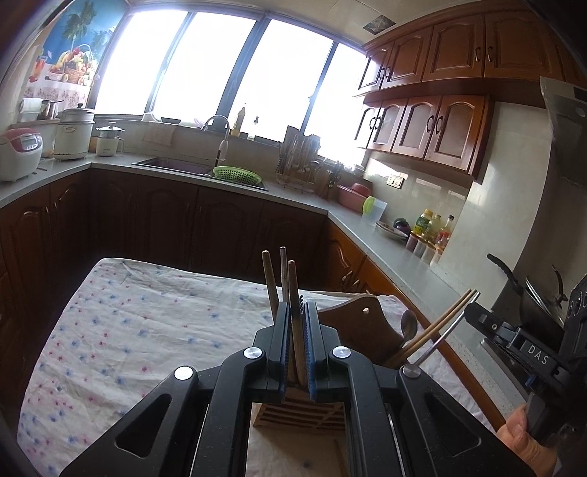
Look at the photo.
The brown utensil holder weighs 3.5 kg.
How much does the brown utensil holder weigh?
3.5 kg

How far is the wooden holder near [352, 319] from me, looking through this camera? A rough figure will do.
22 cm

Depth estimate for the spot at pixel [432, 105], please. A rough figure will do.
98 cm

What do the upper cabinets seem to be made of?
Brown wood

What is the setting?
It is a kitchen with large windows.

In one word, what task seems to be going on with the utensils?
Organizing

